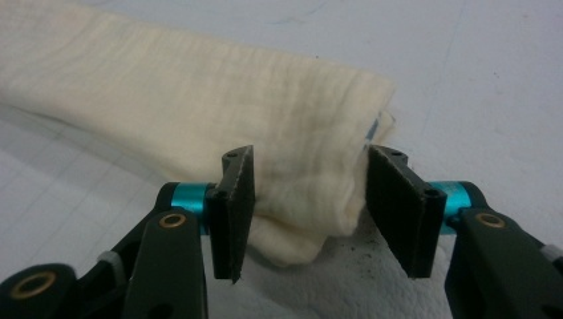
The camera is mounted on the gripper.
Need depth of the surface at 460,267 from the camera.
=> I'd say 63 millimetres.
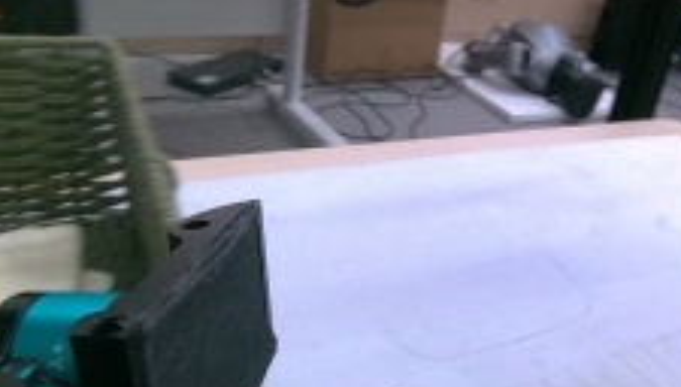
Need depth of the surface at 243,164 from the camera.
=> I'd say 546 millimetres.
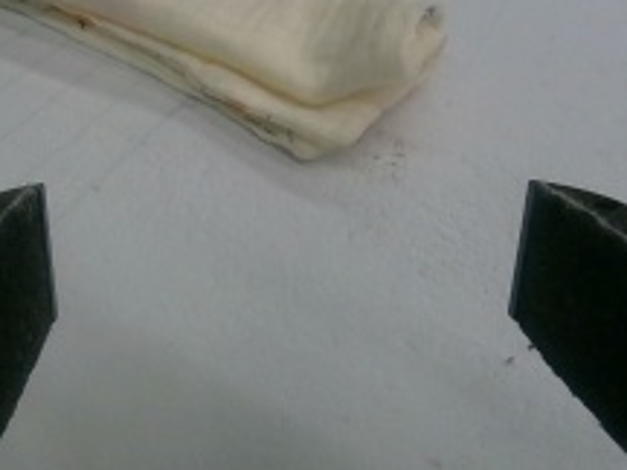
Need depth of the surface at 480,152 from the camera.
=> I'd say 211 millimetres.
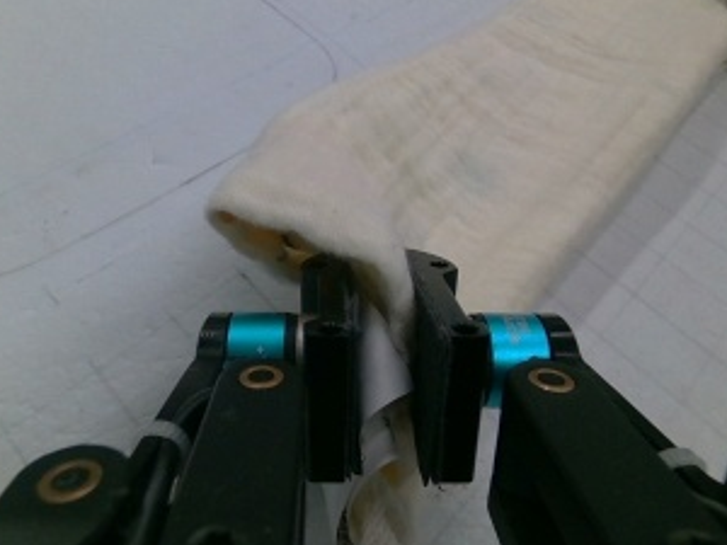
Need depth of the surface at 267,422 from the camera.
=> I'd say 61 millimetres.
